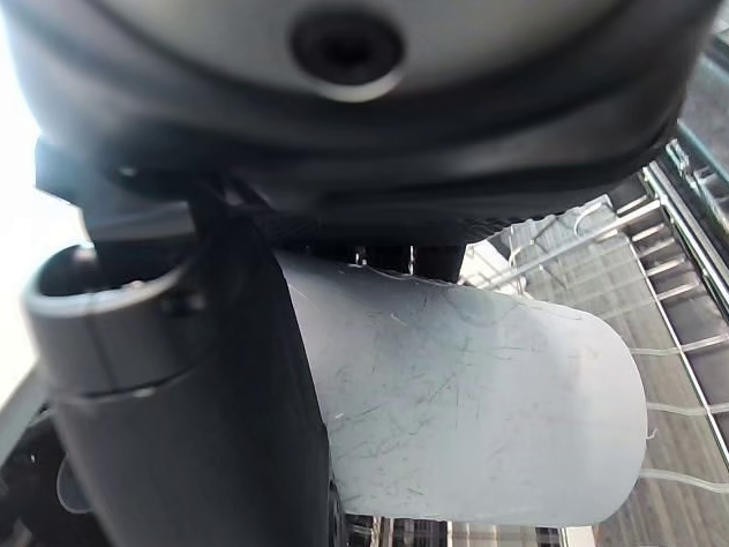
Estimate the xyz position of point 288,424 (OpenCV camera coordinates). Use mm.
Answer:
(-14, 28, 63)

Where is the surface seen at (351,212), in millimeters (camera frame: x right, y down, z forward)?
(-2, -11, 61)

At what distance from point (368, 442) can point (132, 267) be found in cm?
6.4

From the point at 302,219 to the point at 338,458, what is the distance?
0.057 m

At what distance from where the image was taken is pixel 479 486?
86mm

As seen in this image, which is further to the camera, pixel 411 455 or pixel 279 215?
pixel 411 455

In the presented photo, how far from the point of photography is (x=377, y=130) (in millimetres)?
48

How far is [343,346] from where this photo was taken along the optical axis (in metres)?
0.085

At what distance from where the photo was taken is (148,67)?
0.042 metres

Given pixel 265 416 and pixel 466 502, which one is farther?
pixel 466 502

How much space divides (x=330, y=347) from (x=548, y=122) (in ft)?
0.205

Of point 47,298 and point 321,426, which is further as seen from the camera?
point 321,426

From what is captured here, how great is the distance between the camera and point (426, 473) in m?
0.085

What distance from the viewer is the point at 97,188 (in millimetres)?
48

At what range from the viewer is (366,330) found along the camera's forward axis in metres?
0.087

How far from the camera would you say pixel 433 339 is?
3.54 inches

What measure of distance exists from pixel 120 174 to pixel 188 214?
0.037 feet
